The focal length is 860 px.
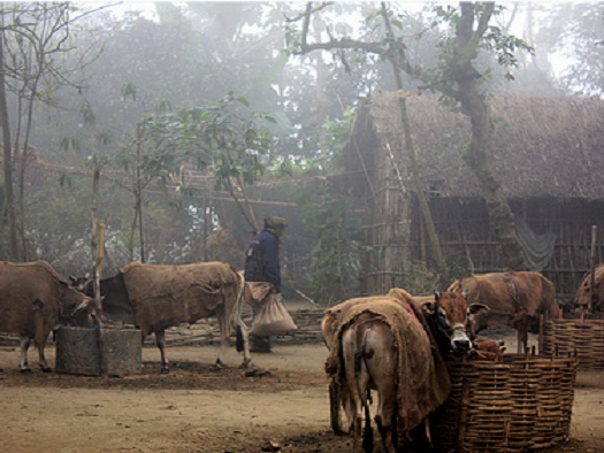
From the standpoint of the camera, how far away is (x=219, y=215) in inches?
887

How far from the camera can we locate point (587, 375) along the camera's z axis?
10.6m

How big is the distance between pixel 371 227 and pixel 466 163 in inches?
147

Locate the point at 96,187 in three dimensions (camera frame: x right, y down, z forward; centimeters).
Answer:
(-232, -43, 979)

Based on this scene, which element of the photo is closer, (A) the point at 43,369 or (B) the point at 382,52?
(A) the point at 43,369

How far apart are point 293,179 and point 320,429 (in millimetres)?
15236

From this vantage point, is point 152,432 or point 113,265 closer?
point 152,432

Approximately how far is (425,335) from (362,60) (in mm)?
12307

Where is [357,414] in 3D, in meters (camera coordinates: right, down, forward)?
(0.36, 1.23, 5.64)

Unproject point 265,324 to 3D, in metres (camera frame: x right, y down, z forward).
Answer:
(-0.52, 1.39, 12.17)

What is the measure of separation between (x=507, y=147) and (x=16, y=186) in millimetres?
12116

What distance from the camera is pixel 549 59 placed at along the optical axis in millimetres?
47185

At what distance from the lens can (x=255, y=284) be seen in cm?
1216

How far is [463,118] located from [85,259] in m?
9.68

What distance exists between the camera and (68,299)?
10707mm

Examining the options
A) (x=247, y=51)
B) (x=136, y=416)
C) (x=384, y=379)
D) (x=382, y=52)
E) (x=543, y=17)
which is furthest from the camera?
(x=543, y=17)

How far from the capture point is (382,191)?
19477mm

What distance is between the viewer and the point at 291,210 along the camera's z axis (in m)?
24.0

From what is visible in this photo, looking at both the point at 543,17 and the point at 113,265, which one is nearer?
the point at 113,265

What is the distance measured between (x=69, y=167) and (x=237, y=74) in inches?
349

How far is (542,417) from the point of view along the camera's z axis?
20.2 feet

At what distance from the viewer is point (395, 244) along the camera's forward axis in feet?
58.6

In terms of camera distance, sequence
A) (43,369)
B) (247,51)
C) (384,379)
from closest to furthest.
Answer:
(384,379), (43,369), (247,51)
